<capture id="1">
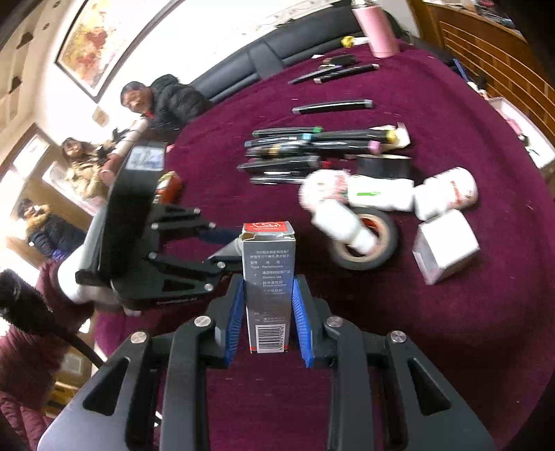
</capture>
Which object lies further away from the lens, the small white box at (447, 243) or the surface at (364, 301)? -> surface at (364, 301)
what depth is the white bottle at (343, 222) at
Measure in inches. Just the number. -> 6.3
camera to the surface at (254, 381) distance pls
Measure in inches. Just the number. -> 6.5
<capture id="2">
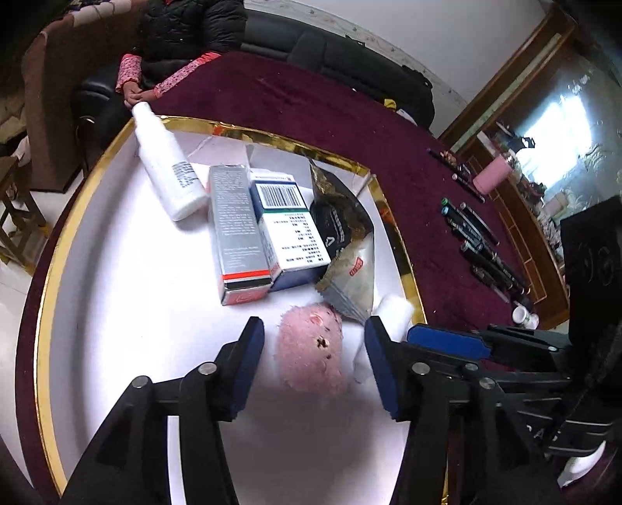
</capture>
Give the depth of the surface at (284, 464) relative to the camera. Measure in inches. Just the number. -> 4.2
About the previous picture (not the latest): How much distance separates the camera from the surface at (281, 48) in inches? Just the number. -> 39.9
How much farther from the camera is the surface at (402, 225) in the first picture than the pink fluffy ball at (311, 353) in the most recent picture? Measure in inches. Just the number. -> 1.6
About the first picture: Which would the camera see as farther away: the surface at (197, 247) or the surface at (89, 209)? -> surface at (89, 209)
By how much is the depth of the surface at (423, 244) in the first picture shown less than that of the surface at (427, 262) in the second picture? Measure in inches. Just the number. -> 5.6
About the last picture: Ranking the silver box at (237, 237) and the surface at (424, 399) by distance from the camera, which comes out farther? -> silver box at (237, 237)
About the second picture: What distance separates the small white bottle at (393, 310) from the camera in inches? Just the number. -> 6.2
